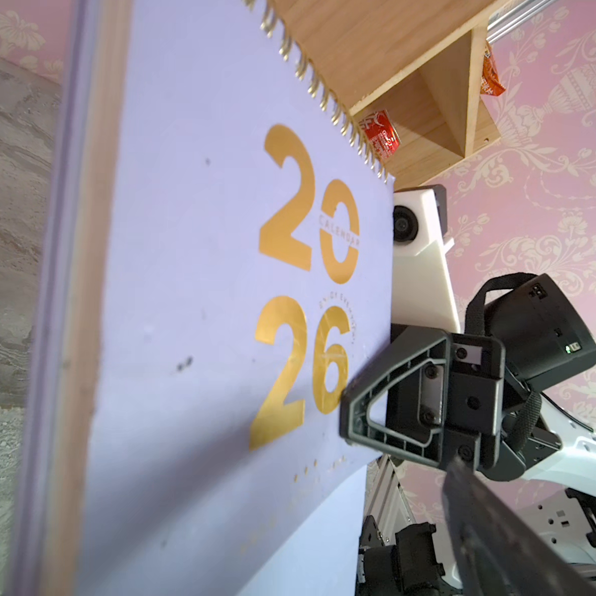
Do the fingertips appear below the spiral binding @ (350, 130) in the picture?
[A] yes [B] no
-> [A] yes
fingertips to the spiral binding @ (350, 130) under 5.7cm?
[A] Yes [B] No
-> [B] No
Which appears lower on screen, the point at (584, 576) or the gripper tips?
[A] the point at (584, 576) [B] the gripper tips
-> [A] the point at (584, 576)
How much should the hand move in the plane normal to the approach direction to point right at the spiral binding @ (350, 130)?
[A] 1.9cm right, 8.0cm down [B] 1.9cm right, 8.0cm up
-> [B] 1.9cm right, 8.0cm up
